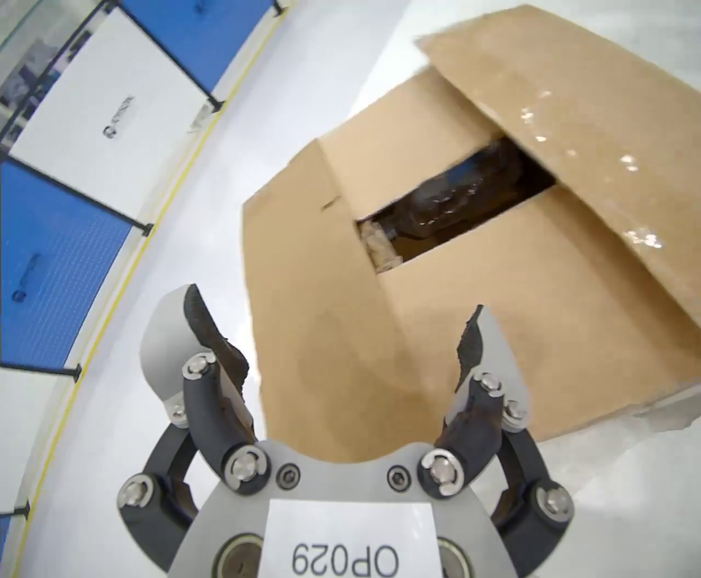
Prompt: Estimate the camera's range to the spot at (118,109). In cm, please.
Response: 188.5 centimeters

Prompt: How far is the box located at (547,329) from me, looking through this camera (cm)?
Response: 13.7 centimeters

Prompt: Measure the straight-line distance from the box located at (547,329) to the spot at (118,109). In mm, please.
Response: 2890 millimeters

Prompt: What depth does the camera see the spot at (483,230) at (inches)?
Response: 6.8 inches

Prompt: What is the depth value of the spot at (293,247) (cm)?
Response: 23.5 centimeters

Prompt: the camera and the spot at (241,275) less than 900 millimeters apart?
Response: No

